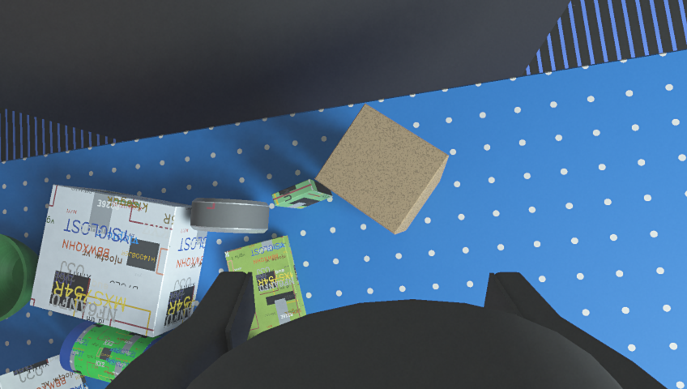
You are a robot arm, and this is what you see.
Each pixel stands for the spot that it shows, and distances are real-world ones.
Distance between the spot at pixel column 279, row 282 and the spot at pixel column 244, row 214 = 10 centimetres
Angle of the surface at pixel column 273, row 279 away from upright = 90°
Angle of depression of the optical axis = 78°
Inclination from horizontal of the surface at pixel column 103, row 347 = 33°
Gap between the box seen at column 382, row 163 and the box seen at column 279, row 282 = 10 centimetres
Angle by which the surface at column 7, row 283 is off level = 51°
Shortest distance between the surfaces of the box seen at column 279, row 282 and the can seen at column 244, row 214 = 1 centimetre
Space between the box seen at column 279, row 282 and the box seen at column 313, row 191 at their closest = 4 centimetres
